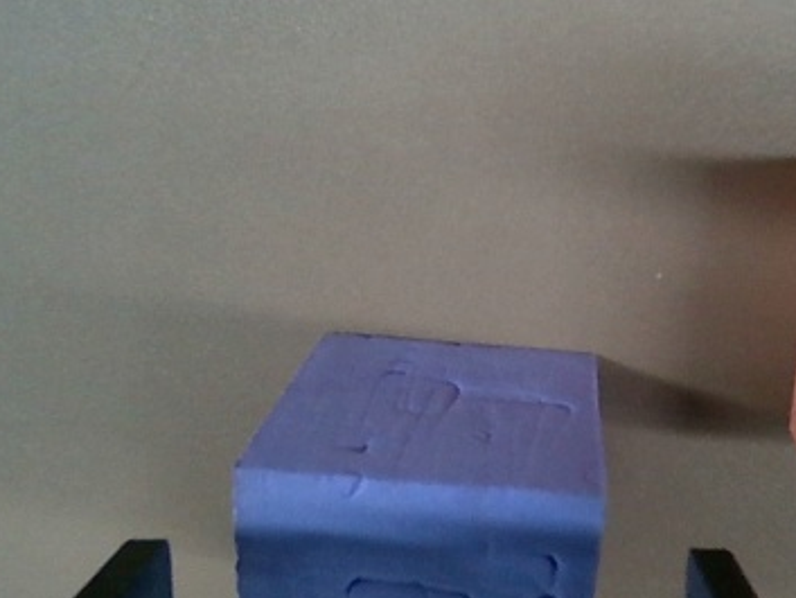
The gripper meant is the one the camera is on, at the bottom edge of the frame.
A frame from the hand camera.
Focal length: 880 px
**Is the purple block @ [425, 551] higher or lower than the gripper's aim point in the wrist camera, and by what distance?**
up by 0.6 in

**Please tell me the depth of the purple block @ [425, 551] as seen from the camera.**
5.7 in

